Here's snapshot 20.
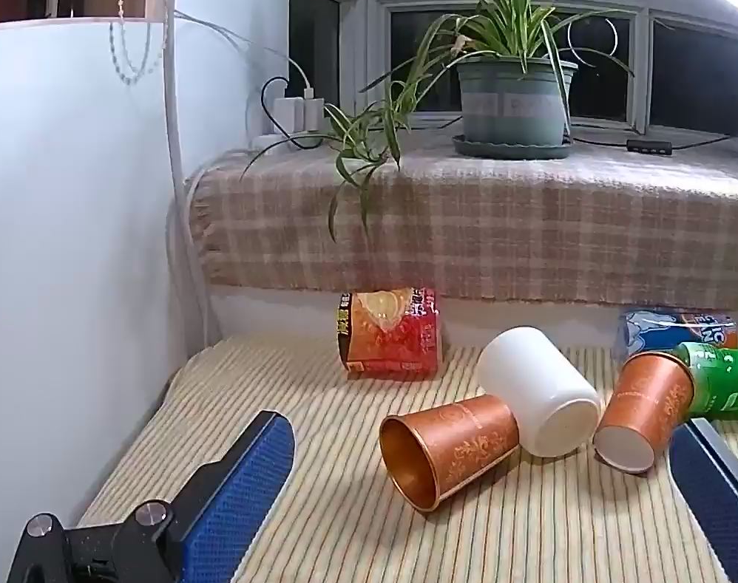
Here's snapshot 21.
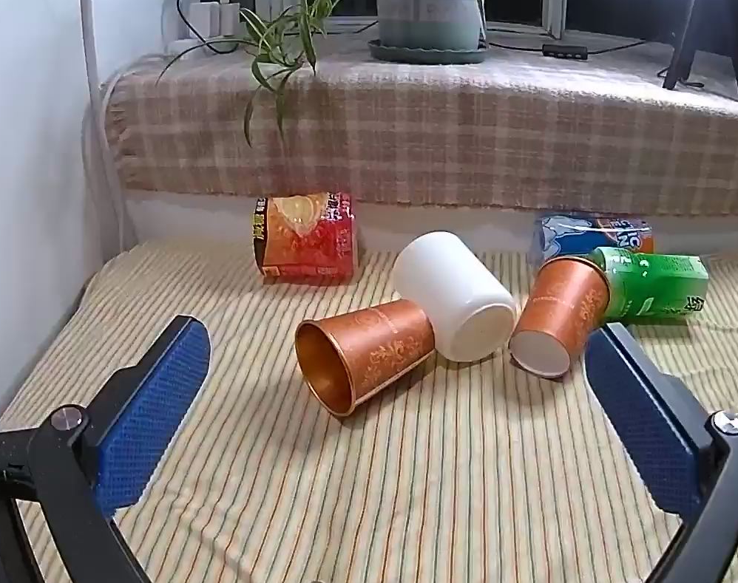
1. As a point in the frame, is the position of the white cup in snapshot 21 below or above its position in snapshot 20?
above
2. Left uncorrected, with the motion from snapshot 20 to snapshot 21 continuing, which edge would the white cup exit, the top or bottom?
top
